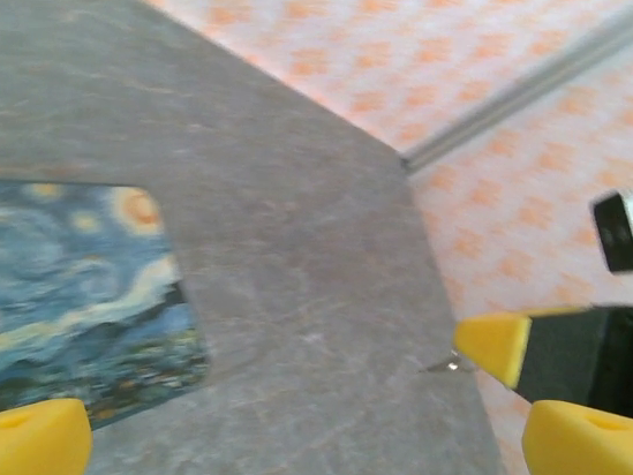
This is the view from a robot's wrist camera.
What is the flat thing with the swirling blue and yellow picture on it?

It's a mat with rounded corners, printed with what looks like Van Gogh's The Starry Night.

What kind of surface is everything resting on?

It's a grey surface with a marbled, stone-like pattern.

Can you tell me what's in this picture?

A mat printed with a swirling night-sky painting lies on a grey marbled surface beside walls with an orange and white pattern, with yellow gripper tips at the bottom edge and a black and yellow object at the right.

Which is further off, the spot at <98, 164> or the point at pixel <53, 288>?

spot at <98, 164>

